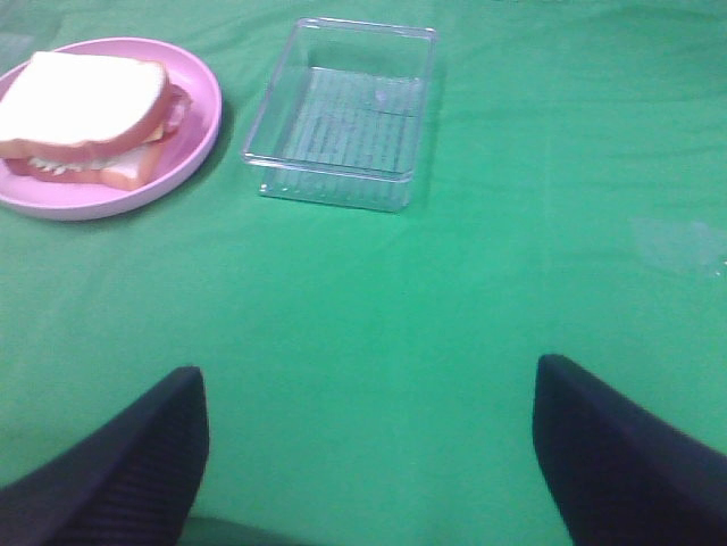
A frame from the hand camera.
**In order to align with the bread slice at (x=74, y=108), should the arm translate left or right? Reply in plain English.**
To reach the bread slice at (x=74, y=108), the hand has to go left.

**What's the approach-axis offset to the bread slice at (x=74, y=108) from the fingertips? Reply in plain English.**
Counting only the direction the gripper points, the bread slice at (x=74, y=108) is ahead of the jaw tips by 13.9 inches.

